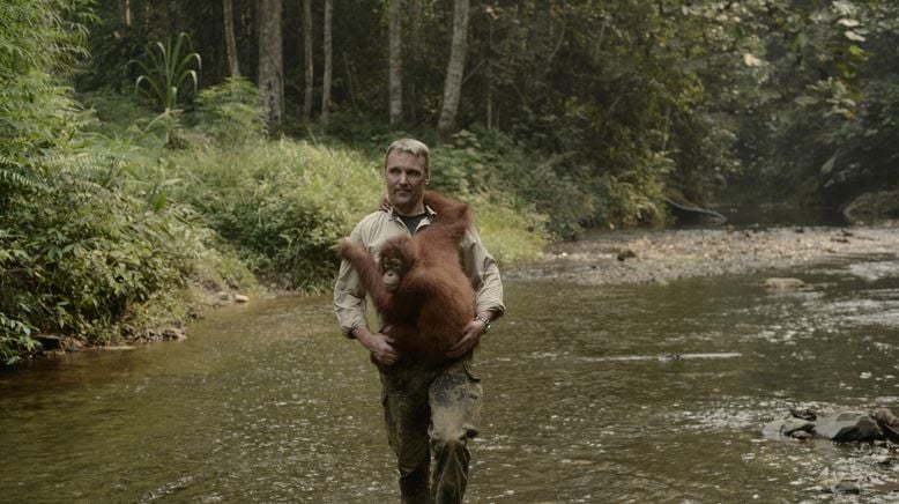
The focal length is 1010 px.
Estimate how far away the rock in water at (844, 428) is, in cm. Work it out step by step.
Edges: (812, 430), (881, 430)
Actual size ≈ 39.1 cm
Apparent size = 881 − 812 = 69 px
Distance from the camera = focal length × actual size / apparent size = 1010 × 39.1 / 69 = 572.3 cm
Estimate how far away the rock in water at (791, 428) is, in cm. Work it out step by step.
Edges: (762, 430), (814, 424)
Actual size ≈ 31.0 cm
Apparent size = √((814 − 762)² + (430 − 424)²) = 52 px
Distance from the camera = focal length × actual size / apparent size = 1010 × 31.0 / 52 = 602.1 cm
